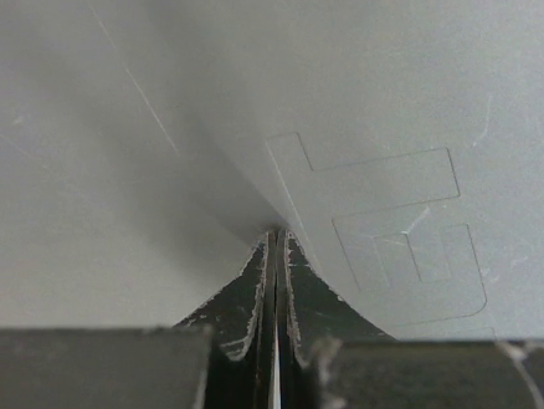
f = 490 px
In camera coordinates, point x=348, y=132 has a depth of 13.6 cm.
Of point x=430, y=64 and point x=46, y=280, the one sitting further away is point x=46, y=280.
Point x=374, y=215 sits 14.8 cm from the camera.
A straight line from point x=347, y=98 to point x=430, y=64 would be 2.4 cm long.
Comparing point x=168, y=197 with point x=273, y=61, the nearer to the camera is point x=273, y=61.
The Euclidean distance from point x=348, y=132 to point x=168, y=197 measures 5.7 cm.
